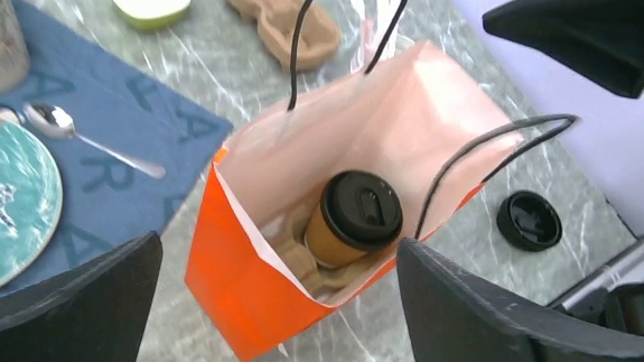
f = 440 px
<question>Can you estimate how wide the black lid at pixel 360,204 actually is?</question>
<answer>I'd put it at 84 mm.</answer>
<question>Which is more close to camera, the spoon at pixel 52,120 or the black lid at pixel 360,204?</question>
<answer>The black lid.</answer>
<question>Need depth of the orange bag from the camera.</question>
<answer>397 mm or so.</answer>
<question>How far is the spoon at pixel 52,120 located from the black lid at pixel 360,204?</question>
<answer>Roughly 362 mm in a straight line.</answer>
